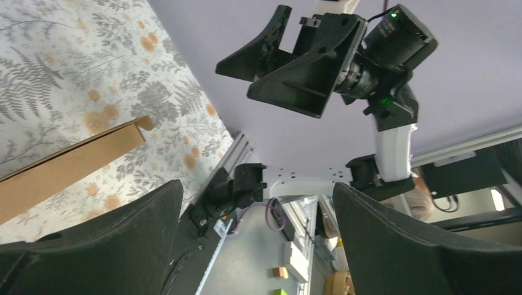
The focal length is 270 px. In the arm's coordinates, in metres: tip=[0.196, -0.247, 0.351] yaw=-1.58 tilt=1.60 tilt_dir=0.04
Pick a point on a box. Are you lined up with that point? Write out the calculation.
Box: at (31, 184)
Where the gripper would land if lowered vertically: left of the picture
Gap right in the picture ≈ -0.054 m, ignoring height (the point only appears right of the landing spot because of the viewpoint)
Gap up in the picture ≈ 0.046 m
Picture right, in the arm's axes = (cos(yaw), sin(yaw)) = (cos(-1.58), sin(-1.58)) = (-0.009, -1.000)
Picture up, in the arm's axes = (-sin(yaw), cos(yaw)) = (1.000, -0.009)
Move = gap right · picture right + gap up · picture up = -0.054 · (-0.009, -1.000) + 0.046 · (1.000, -0.009) = (0.046, 0.054) m
Target = tip + move = (0.196, -0.247) + (0.046, 0.054) = (0.242, -0.193) m
Distance to move = √(0.046² + 0.054²) = 0.071 m
Lined up (within 0.02 m)? 0.071 ≥ 0.02, so no
